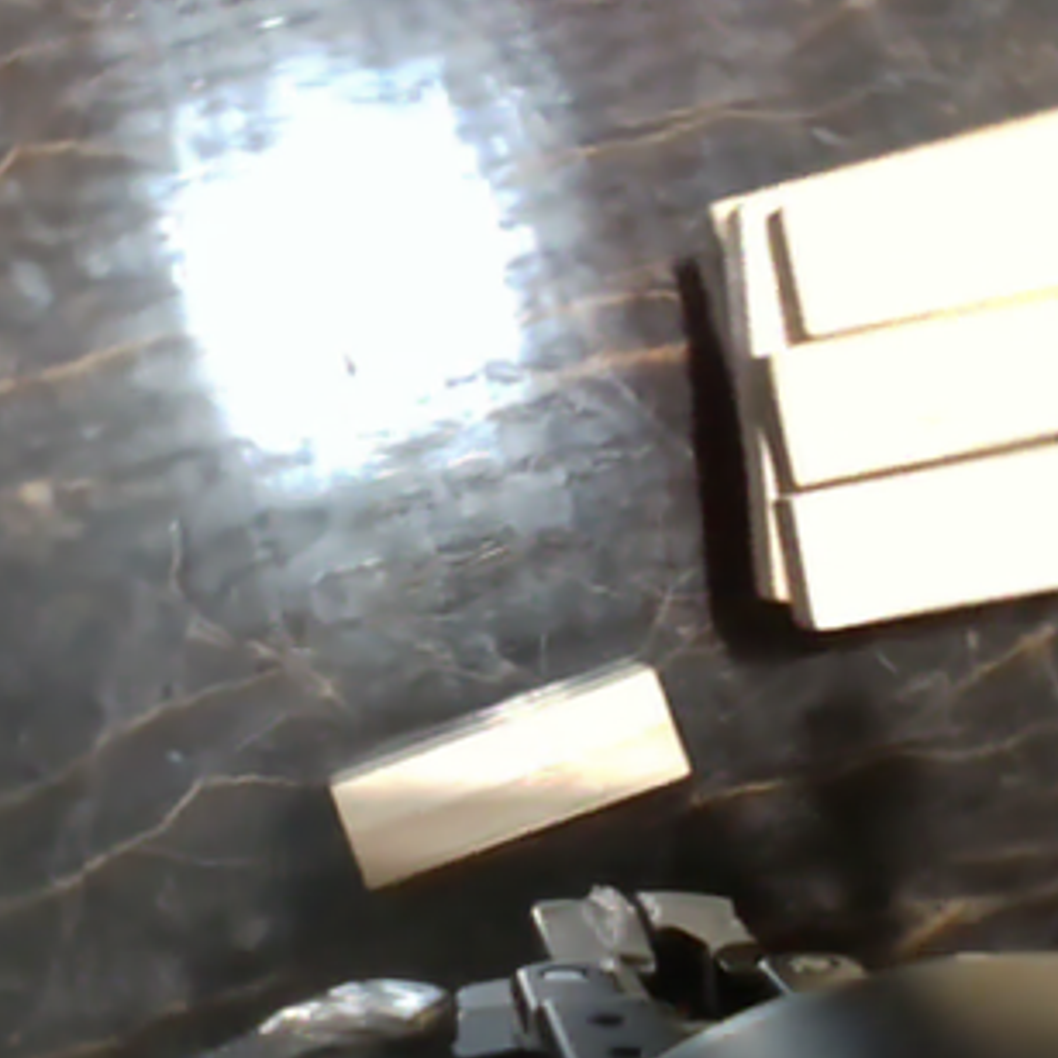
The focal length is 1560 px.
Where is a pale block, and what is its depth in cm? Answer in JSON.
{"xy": [570, 749], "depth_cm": 33.9}
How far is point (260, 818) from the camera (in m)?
0.353
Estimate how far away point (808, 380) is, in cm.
28.2
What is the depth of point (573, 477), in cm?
35.2
